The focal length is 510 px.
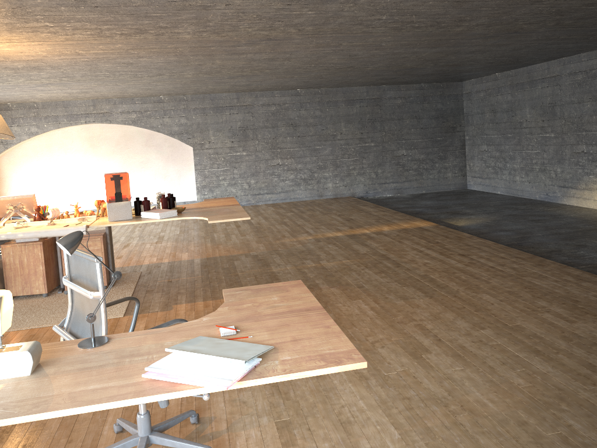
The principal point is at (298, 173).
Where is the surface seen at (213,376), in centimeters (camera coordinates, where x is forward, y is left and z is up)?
(145, 24, -57)

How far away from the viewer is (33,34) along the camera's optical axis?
4.66 metres

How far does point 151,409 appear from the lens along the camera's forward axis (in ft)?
9.18

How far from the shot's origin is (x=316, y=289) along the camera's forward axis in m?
4.82

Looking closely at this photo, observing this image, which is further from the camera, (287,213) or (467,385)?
(287,213)

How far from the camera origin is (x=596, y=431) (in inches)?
92.0

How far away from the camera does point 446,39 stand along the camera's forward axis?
6.41m

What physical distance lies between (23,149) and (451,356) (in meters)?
10.3

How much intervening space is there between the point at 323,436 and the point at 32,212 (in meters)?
4.25

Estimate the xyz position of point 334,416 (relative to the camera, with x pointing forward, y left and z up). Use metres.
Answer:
(2.61, -0.18, -1.23)

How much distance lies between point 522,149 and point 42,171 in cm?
997

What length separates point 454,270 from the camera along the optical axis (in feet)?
16.8

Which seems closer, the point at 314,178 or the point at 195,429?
the point at 195,429

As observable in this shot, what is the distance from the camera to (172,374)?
58.5 inches

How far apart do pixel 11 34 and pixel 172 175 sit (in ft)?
22.9

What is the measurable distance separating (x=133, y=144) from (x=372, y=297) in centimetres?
820

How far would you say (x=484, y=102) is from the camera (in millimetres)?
11547

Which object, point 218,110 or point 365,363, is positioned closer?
point 365,363

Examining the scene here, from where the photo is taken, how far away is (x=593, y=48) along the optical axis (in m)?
8.05

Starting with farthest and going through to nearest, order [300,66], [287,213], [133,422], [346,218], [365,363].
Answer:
[287,213]
[346,218]
[300,66]
[133,422]
[365,363]

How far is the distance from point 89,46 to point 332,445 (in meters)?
4.61

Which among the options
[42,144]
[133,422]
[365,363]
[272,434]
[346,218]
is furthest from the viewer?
[42,144]

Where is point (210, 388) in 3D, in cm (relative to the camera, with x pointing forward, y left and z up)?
(145, 25, -60)
